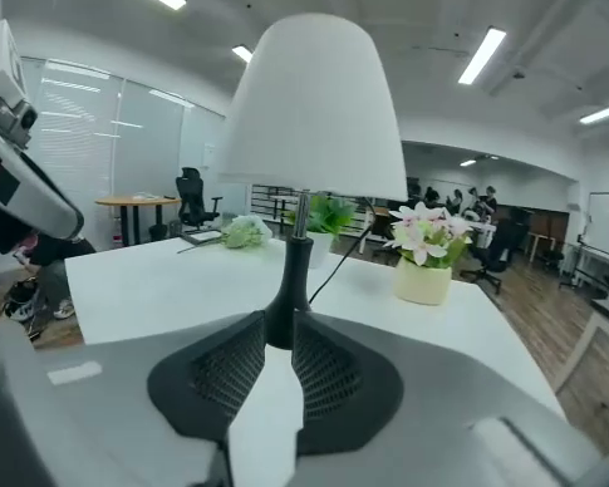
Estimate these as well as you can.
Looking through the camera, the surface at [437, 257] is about 34.7 centimetres away.
